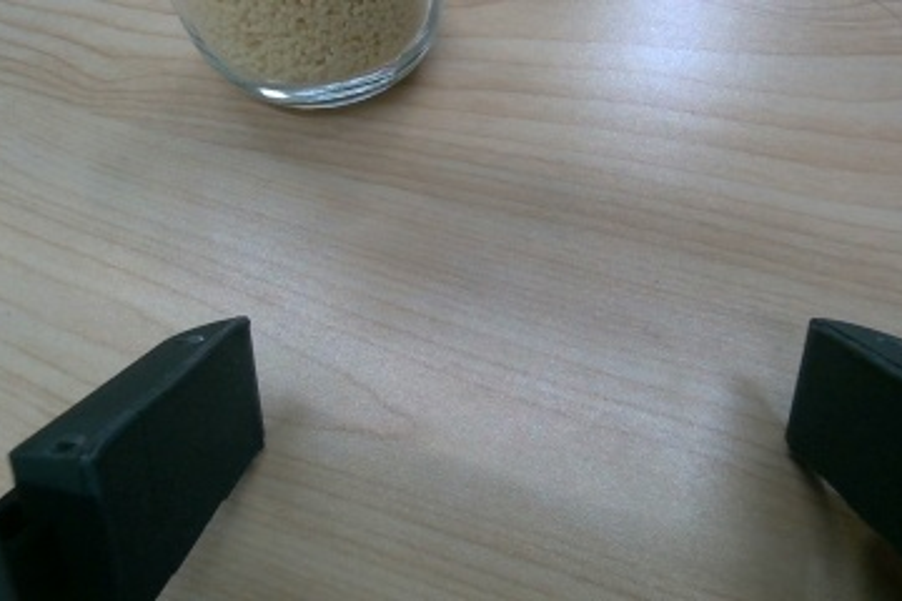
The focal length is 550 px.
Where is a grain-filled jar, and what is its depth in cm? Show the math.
Pixel: (314, 53)
Endpoints: (204, 53), (424, 53)
Size in pixels = 424 - 204 = 220 px
Real size ≈ 4.7 cm
Depth = focal length * real size / size in pixels = 550 * 4.7 / 220 = 11.8 cm
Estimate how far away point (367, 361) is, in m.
0.102
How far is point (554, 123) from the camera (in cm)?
12.9
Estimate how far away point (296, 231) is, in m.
0.116
